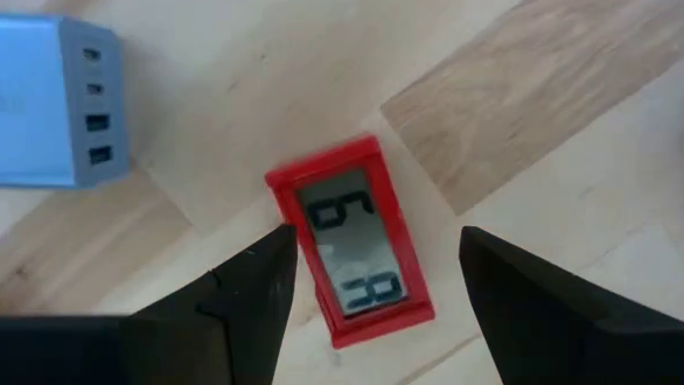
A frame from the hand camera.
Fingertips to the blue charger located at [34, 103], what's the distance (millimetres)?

95 mm

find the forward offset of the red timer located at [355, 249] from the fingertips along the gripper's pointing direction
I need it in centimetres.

0.7 cm

